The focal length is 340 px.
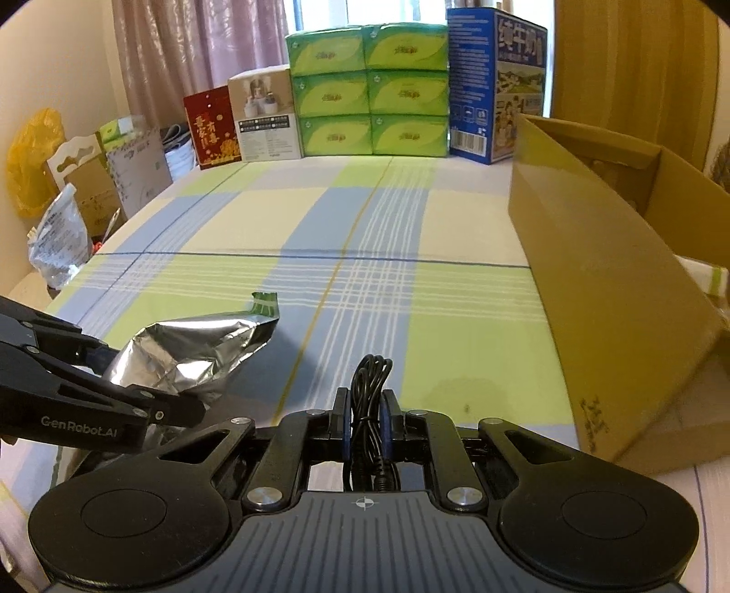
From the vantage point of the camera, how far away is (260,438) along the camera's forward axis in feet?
0.271

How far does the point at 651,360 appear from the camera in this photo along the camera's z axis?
4.21 inches

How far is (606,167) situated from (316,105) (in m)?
0.470

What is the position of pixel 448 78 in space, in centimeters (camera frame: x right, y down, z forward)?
(13.9, -38.5, 44.5)

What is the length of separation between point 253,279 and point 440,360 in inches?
7.80

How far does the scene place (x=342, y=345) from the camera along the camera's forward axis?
0.254 meters

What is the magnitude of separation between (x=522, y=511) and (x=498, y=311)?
0.237 metres

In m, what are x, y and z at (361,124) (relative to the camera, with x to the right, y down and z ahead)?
(-0.002, -0.332, 0.530)

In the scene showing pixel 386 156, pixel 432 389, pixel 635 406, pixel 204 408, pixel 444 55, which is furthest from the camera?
pixel 386 156

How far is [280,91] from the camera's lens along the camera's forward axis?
50.0 centimetres

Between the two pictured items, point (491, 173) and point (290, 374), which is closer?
point (290, 374)

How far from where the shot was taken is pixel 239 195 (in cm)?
49.2

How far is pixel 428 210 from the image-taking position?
0.402 metres

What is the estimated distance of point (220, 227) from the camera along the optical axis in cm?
41.7

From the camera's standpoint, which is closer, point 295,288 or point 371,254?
point 295,288

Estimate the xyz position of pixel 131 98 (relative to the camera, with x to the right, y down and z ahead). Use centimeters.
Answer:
(-129.6, -121.4, 128.5)

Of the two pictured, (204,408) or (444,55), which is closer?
(204,408)

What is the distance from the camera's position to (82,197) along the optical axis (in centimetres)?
87.8

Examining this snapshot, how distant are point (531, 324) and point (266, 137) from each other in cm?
56.7

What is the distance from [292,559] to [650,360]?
0.152m

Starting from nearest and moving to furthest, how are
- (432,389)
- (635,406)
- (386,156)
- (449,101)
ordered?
1. (635,406)
2. (432,389)
3. (449,101)
4. (386,156)

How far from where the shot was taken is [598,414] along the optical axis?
5.98 inches

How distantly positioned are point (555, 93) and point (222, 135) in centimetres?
68.8
